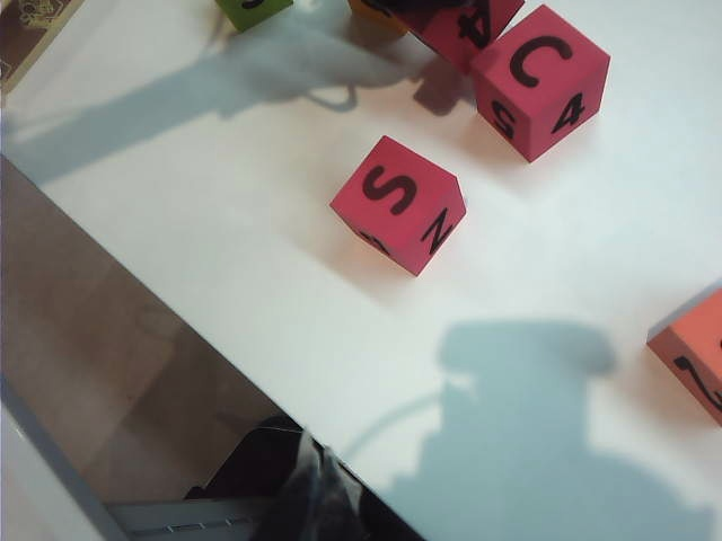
Operator: Should the cube at 688,346 go left or right, in this view, to end up in line with the gripper?
Robot: left
Operator: From the viewpoint of the camera, is the cube at 688,346 to the right or left of the block at 402,203?
Robot: right
Operator: Image-space vertical direction of the cube at 688,346 relative to the block at 402,203: up or down?
Robot: down
